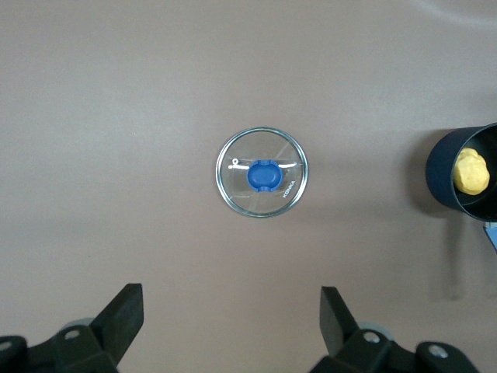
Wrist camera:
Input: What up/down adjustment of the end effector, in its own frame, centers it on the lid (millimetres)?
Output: 61 up
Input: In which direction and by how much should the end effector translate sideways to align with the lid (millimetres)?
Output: 29 right
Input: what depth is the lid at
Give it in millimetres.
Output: 518
